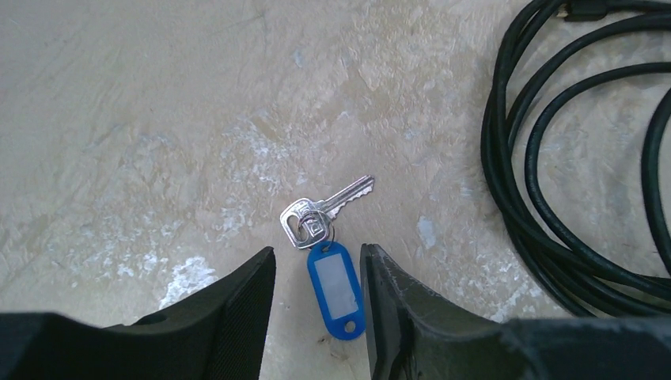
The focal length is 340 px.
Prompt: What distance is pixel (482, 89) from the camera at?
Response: ~182 mm

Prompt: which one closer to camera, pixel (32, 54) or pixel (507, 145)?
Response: Pixel (507, 145)

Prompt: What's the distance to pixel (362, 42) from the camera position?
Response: ~189 mm

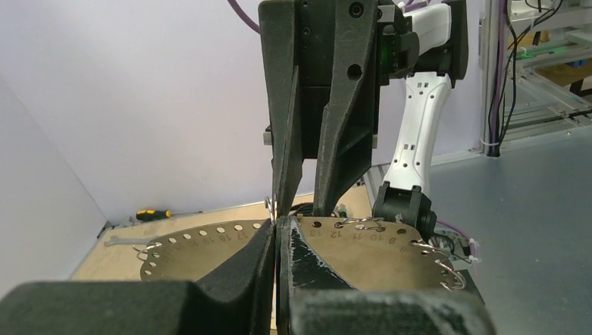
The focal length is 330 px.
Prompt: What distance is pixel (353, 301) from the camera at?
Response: ~34 mm

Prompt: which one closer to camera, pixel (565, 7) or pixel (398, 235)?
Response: Pixel (398, 235)

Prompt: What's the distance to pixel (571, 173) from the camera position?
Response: ~628 mm

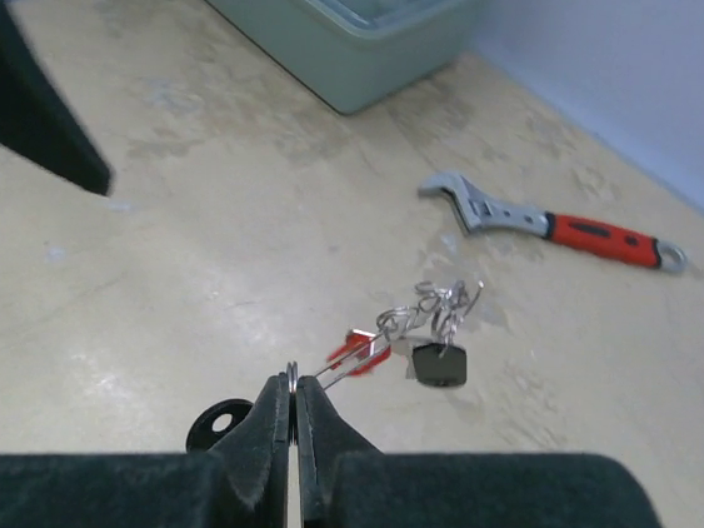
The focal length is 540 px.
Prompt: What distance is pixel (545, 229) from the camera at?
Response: ~520 mm

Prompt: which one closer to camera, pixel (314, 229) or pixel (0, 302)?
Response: Pixel (0, 302)

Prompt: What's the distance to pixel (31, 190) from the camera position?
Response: ~453 mm

